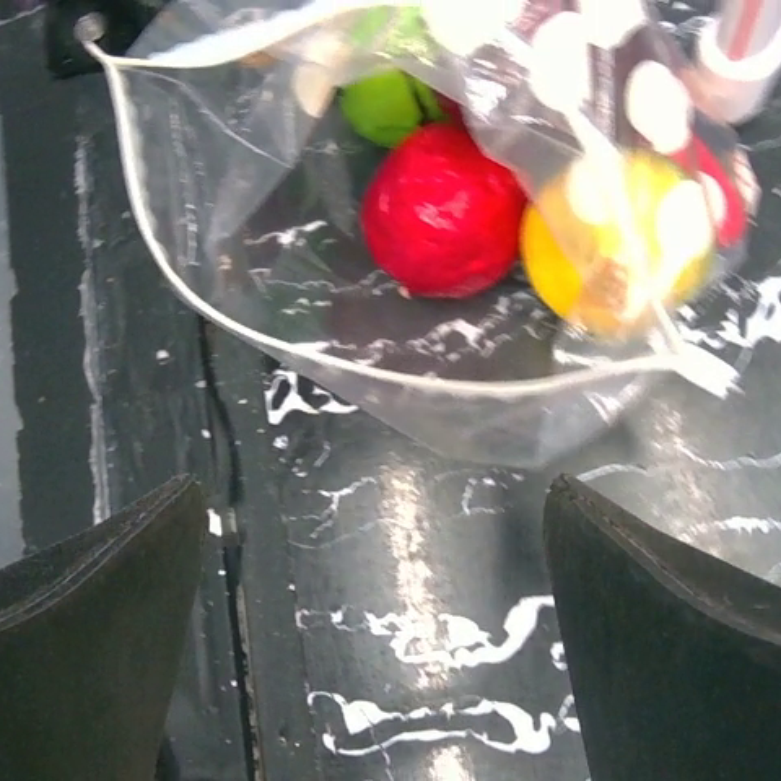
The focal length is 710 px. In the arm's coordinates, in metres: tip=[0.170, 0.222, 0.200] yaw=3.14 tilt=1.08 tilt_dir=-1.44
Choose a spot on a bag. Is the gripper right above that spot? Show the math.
Bag: at (503, 378)
Where the gripper would land: (474, 513)
Error right in the picture ≈ 0.017 m
Error up in the picture ≈ 0.063 m
Picture right, in the arm's axes = (cos(yaw), sin(yaw)) = (cos(3.14), sin(3.14)) = (-1.000, 0.002)
Picture up, in the arm's axes = (-sin(yaw), cos(yaw)) = (-0.002, -1.000)
Move = error right * picture right + error up * picture up = 0.017 * (-1.000, 0.002) + 0.063 * (-0.002, -1.000) = (-0.017, -0.063) m
New position = tip + move = (0.170, 0.222) + (-0.017, -0.063) = (0.153, 0.159) m
Length of the move = sqrt((-0.017)^2 + (-0.063)^2) = 0.065 m
Lined up (within 0.02 m)? 0.065 >= 0.02, so no
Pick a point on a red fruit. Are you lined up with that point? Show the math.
Red fruit: at (445, 196)
Where the gripper would land: (474, 513)
Error right in the picture ≈ 0.002 m
Error up in the picture ≈ 0.124 m
Picture right, in the arm's axes = (cos(yaw), sin(yaw)) = (cos(3.14), sin(3.14)) = (-1.000, 0.002)
Picture up, in the arm's axes = (-sin(yaw), cos(yaw)) = (-0.002, -1.000)
Move = error right * picture right + error up * picture up = 0.002 * (-1.000, 0.002) + 0.124 * (-0.002, -1.000) = (-0.002, -0.124) m
New position = tip + move = (0.170, 0.222) + (-0.002, -0.124) = (0.168, 0.098) m
Length of the move = sqrt((-0.002)^2 + (-0.124)^2) = 0.124 m
Lined up (within 0.02 m)? 0.124 >= 0.02, so no
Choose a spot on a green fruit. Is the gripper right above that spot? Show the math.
Green fruit: at (388, 104)
Where the gripper would land: (474, 513)
Error right in the picture ≈ -0.023 m
Error up in the picture ≈ 0.173 m
Picture right, in the arm's axes = (cos(yaw), sin(yaw)) = (cos(3.14), sin(3.14)) = (-1.000, 0.002)
Picture up, in the arm's axes = (-sin(yaw), cos(yaw)) = (-0.002, -1.000)
Move = error right * picture right + error up * picture up = -0.023 * (-1.000, 0.002) + 0.173 * (-0.002, -1.000) = (0.023, -0.173) m
New position = tip + move = (0.170, 0.222) + (0.023, -0.173) = (0.193, 0.049) m
Length of the move = sqrt(0.023^2 + (-0.173)^2) = 0.175 m
Lined up (within 0.02 m)? 0.175 >= 0.02, so no
